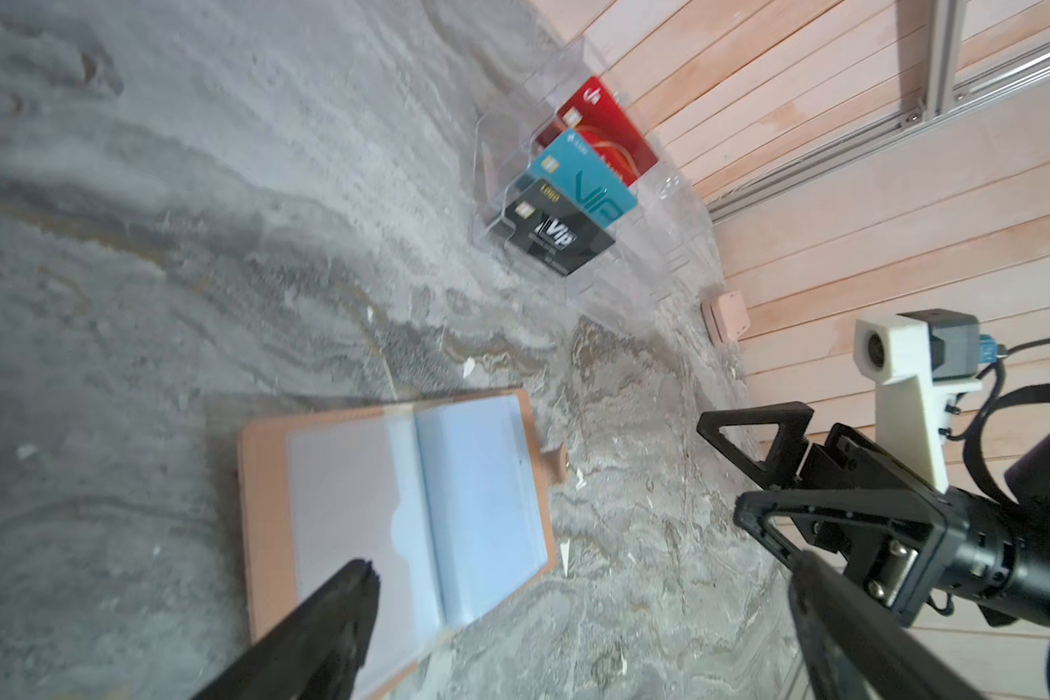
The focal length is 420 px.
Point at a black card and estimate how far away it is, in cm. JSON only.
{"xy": [552, 230], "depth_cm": 29.7}
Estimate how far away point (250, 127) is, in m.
0.18
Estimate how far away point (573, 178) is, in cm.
28.9
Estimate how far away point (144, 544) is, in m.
0.13
